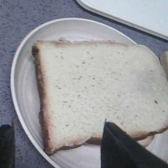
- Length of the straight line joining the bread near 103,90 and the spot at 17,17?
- around 14.6 centimetres
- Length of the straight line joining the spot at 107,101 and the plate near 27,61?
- around 9.7 centimetres
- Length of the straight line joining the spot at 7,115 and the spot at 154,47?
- around 25.2 centimetres
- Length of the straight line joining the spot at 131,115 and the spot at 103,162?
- around 14.0 centimetres
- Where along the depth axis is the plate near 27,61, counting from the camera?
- around 27.0 centimetres
